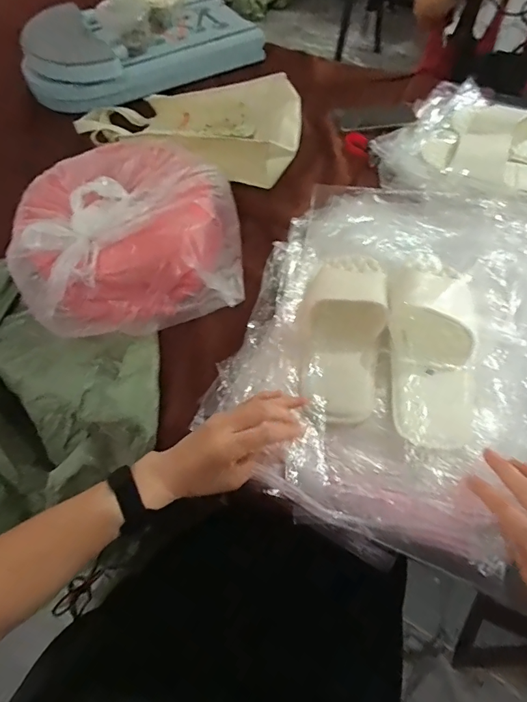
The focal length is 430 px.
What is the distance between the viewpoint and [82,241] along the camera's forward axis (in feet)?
1.781

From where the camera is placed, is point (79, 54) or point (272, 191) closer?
point (272, 191)

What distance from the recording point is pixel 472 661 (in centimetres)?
90.1

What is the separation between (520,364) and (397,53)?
6.954 feet

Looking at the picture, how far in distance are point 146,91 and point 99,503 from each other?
33.79 inches

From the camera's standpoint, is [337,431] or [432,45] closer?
[337,431]

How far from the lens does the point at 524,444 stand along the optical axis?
457 mm

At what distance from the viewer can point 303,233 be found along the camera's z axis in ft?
2.065

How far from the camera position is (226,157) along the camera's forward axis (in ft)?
2.417

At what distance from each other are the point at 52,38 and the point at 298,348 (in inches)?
38.09

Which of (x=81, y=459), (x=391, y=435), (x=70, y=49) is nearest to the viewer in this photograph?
(x=391, y=435)

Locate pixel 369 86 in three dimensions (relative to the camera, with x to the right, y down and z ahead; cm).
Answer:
(24.1, -60.1, 96.4)

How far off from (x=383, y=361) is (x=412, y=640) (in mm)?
768

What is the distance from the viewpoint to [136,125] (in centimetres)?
89.1

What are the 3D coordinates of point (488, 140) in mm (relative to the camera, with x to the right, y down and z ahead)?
(390, -364, 736)

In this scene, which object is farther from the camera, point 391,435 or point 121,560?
point 121,560

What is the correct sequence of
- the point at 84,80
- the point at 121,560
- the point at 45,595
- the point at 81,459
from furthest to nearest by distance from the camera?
1. the point at 84,80
2. the point at 121,560
3. the point at 81,459
4. the point at 45,595

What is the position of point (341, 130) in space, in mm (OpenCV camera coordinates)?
(154, -433, 836)

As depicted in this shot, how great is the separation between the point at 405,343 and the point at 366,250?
0.503 ft

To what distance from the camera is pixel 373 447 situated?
18.98 inches

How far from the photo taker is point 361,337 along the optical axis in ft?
1.743

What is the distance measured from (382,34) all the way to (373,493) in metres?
2.261

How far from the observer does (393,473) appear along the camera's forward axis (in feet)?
1.521
